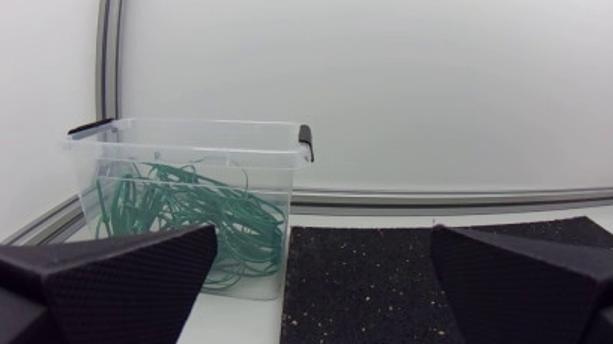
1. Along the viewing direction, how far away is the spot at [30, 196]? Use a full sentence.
The camera's distance to the spot at [30, 196] comes out to 388 mm.
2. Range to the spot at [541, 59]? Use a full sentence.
In this image, the depth of the spot at [541, 59] is roughly 575 mm.
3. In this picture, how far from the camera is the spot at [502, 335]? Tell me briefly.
The depth of the spot at [502, 335] is 63 mm.
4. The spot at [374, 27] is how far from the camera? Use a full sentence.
Judging by eye, the spot at [374, 27] is 569 mm from the camera.
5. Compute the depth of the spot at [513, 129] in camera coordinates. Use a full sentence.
From where the picture was taken, the spot at [513, 129] is about 620 mm away.
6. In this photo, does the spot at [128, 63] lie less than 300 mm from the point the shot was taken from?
no
